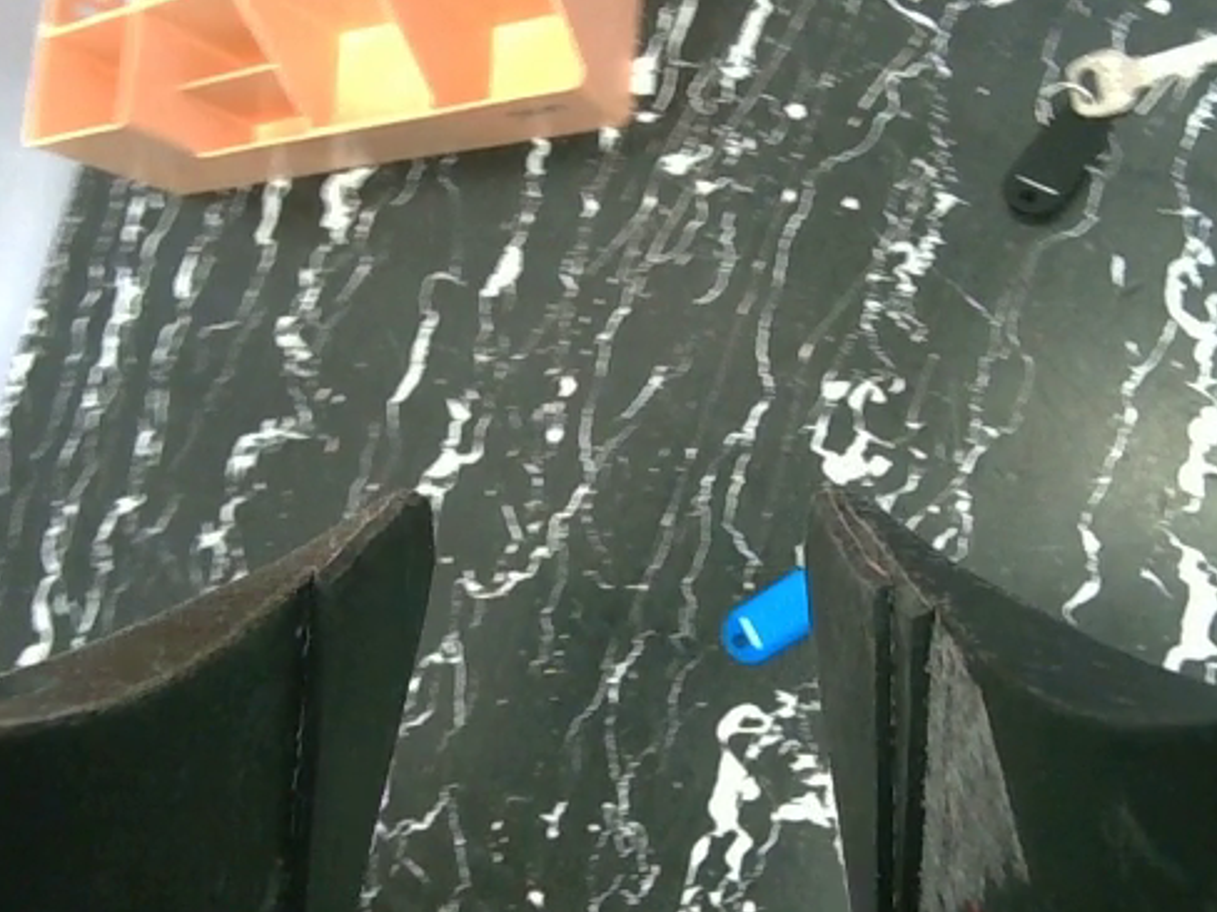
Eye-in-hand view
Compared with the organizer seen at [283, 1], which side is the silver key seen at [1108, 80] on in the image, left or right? right
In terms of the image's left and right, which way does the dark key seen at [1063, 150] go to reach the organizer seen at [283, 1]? left
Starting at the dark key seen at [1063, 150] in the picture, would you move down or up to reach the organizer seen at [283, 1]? up
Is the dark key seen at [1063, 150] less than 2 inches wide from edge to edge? yes
